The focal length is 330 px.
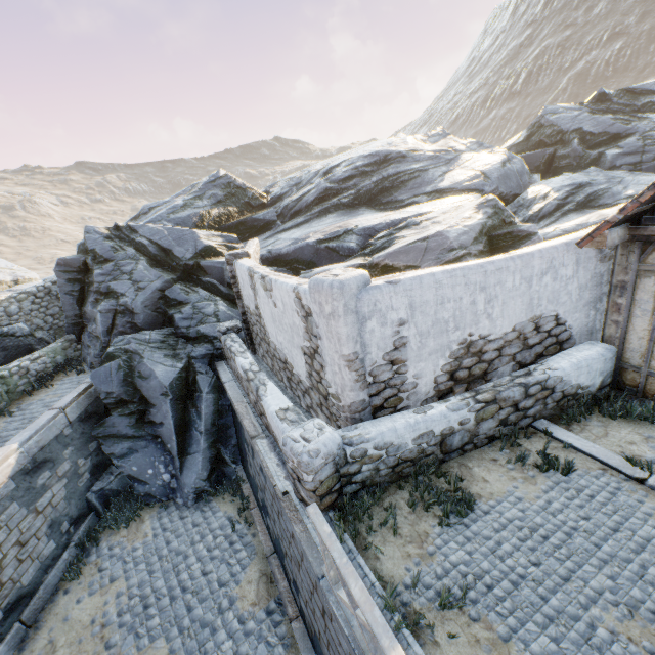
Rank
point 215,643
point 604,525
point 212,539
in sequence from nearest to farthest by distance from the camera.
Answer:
point 604,525, point 215,643, point 212,539

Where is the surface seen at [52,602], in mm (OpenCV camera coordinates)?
(-6362, 6362, 7582)

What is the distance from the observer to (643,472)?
14.9 feet

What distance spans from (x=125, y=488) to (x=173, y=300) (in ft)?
20.2

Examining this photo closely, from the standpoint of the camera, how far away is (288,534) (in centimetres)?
616

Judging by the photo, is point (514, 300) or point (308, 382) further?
point (308, 382)

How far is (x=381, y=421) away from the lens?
199 inches

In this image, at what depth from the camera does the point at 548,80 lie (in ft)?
235

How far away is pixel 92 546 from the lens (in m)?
8.80

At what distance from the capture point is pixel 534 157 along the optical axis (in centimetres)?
1967

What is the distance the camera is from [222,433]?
10.2 m

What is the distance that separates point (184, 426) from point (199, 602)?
447 cm

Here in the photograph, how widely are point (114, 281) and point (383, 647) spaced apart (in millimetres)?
12187

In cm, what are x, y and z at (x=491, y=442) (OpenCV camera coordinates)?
(278, 195, 554)

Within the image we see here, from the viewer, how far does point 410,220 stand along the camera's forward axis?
1108cm

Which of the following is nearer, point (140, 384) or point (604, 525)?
point (604, 525)

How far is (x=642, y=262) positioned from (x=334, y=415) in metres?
5.49

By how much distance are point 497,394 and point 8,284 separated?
21025 millimetres

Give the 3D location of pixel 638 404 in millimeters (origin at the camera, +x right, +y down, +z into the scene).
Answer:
(5391, 1341, 5684)

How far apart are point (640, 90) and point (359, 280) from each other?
25.0 metres

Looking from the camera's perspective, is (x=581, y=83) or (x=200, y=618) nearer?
(x=200, y=618)

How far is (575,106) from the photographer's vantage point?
19328 mm

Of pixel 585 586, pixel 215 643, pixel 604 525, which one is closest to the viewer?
pixel 585 586
